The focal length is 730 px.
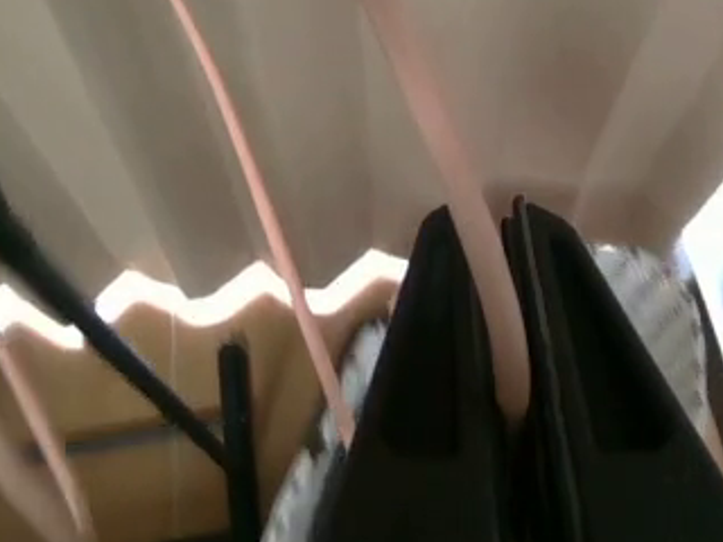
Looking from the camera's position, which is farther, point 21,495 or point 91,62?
point 21,495

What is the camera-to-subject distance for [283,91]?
771 millimetres

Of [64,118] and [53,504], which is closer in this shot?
[64,118]

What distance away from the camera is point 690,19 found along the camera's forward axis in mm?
746

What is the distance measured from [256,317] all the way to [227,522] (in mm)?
293

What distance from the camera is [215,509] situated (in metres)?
1.033

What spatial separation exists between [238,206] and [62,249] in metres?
0.232

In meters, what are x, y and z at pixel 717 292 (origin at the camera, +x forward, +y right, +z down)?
(1.022, 0.525, 0.032)

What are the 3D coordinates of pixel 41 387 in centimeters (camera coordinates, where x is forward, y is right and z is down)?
(110.1, -45.0, 16.6)

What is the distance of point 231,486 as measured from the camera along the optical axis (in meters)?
1.032

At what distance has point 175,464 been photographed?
105.8 centimetres

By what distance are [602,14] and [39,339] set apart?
0.893m

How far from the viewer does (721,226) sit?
3.228 feet

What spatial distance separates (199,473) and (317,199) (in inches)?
16.40

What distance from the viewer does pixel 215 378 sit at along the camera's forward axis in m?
1.095

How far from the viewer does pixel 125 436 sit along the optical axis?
1.069m

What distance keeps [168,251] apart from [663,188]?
697mm

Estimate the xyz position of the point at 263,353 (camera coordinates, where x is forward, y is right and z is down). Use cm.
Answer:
(110.9, -13.9, 12.2)

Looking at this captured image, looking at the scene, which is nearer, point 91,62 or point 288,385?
point 91,62

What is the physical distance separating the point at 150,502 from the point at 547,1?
82.2 centimetres

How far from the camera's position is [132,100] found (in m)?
0.746
